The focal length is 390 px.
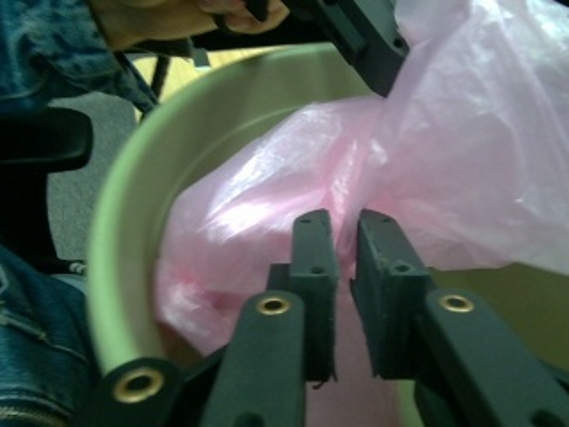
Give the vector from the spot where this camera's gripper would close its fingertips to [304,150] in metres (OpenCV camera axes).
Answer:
(-0.009, -0.028, 0.019)

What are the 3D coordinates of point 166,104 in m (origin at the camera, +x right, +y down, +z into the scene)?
(-0.049, -0.045, 0.164)

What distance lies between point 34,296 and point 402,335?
28.4 centimetres

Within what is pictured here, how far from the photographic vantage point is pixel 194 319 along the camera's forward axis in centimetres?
12.4

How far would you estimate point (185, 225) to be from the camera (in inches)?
4.94

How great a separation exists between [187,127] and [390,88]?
3.65 inches

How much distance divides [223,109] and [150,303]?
3.80 inches

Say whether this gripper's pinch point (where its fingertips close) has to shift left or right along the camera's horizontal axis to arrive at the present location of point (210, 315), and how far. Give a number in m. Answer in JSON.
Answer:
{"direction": "left", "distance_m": 0.040}

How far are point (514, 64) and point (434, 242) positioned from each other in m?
0.052

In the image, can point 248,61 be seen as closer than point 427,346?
No

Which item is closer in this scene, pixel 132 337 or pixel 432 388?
pixel 432 388

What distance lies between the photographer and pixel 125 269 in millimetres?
133

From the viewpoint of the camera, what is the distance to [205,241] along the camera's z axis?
11.7 centimetres

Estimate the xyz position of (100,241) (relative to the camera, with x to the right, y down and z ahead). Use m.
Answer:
(-0.059, 0.009, 0.129)

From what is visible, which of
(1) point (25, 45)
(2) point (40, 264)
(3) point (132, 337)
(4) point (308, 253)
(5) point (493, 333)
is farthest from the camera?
(2) point (40, 264)

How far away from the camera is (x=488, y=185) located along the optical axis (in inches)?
4.01

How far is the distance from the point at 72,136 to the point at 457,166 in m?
0.418

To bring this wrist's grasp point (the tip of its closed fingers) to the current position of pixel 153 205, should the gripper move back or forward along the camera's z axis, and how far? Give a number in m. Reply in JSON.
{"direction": "forward", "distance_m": 0.048}

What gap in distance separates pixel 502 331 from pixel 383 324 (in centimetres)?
2.3

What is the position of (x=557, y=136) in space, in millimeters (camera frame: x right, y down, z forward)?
(71, -20, 95)

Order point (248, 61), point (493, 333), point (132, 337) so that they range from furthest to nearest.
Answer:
point (248, 61) > point (132, 337) > point (493, 333)

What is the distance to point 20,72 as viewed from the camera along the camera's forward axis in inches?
9.68

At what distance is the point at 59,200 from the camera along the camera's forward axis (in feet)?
3.886

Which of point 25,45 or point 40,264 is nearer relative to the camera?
point 25,45

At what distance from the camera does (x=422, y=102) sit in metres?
0.096

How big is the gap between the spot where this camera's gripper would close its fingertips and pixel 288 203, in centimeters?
1.9

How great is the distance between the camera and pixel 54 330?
0.259m
